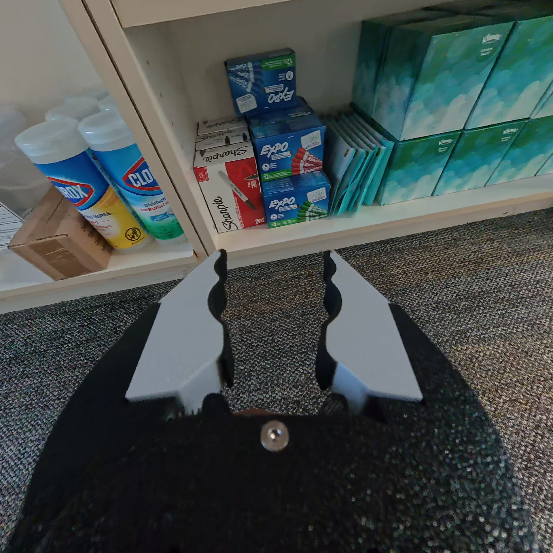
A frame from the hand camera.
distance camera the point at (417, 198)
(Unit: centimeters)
Approx. 50.7 cm
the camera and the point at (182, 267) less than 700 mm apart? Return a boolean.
True
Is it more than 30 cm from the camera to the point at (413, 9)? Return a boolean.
True
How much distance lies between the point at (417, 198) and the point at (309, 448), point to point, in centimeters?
Approx. 58.7 cm
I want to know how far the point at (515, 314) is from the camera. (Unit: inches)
Approx. 17.5 in
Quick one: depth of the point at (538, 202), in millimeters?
Approx. 572 mm
